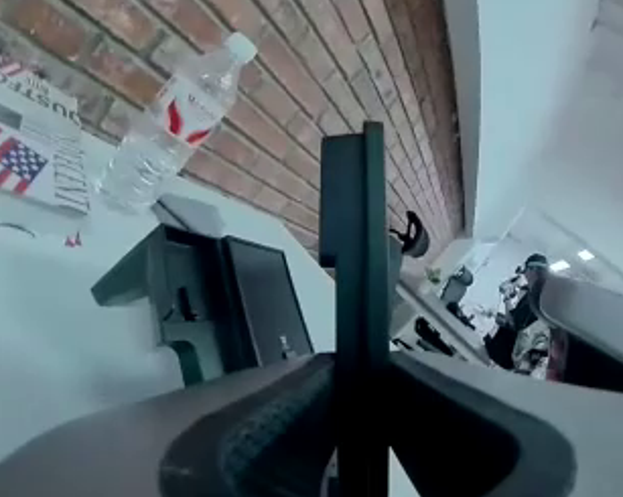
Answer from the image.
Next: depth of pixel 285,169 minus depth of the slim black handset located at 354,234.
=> 60.2 cm.
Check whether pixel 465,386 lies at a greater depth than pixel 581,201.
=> No.
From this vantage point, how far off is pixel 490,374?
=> 8.0 cm.
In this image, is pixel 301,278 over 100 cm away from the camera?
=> No.
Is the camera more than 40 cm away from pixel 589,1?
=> Yes.
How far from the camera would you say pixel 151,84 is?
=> 39.1 cm.
